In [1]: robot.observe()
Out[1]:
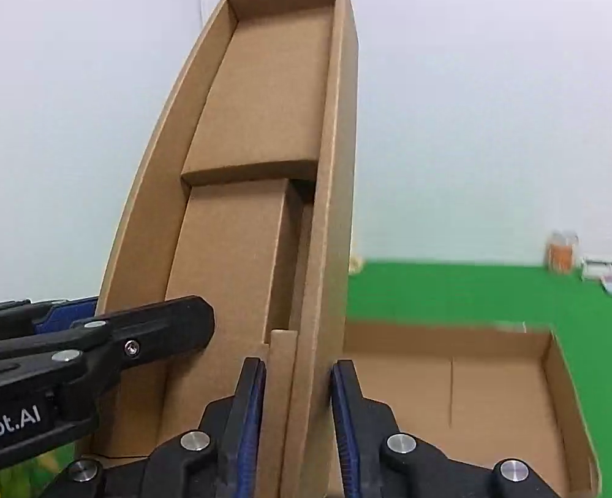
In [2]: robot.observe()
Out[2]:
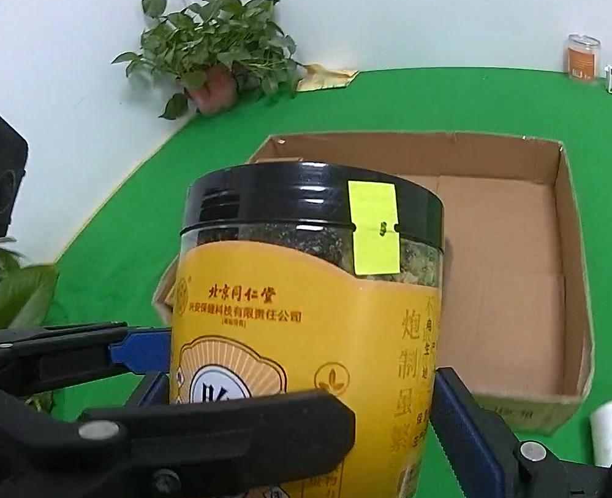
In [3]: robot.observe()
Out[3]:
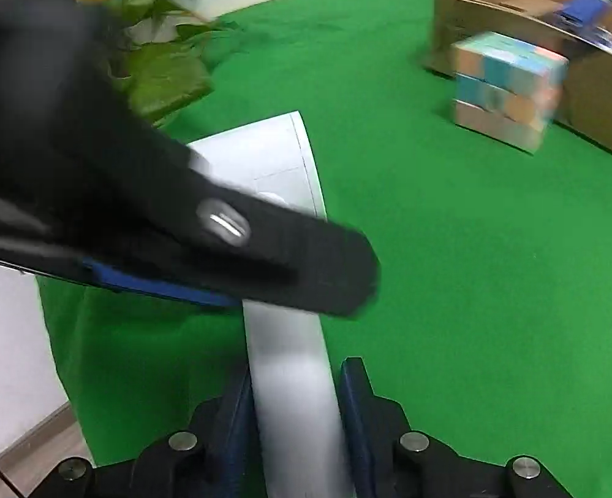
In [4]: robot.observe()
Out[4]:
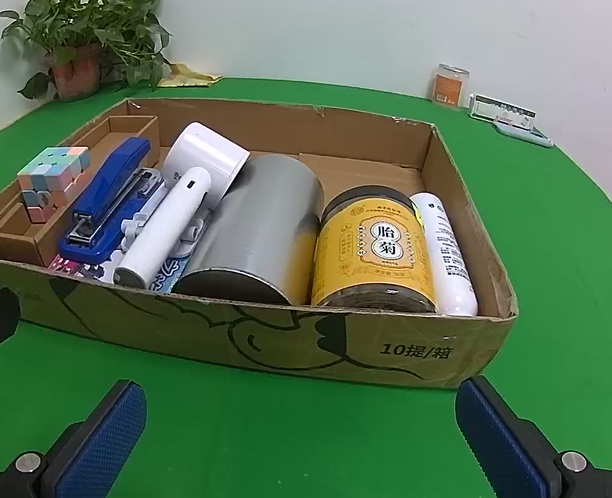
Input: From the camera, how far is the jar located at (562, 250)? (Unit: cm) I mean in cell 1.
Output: 91.9 cm
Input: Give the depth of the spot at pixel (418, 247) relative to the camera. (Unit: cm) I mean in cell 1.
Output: 109.7 cm
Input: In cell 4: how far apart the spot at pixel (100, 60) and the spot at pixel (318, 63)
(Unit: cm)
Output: 57.1 cm
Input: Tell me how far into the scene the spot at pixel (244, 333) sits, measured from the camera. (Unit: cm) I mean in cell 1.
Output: 13.4 cm
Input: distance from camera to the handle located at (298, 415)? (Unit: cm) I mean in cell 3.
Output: 10.1 cm
